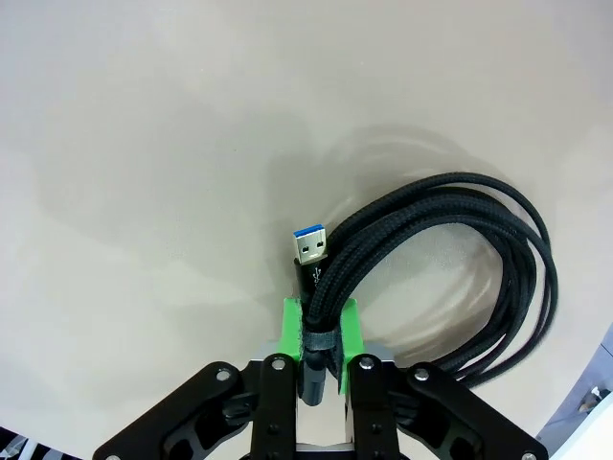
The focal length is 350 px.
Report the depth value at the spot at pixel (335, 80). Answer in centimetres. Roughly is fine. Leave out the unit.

12

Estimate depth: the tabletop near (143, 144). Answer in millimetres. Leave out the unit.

128

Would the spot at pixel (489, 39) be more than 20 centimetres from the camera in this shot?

Nope.

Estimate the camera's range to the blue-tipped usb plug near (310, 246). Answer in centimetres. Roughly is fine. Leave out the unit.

13

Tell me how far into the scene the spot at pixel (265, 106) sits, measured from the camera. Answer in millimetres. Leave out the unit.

126

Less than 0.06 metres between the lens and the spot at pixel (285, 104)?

Nope.

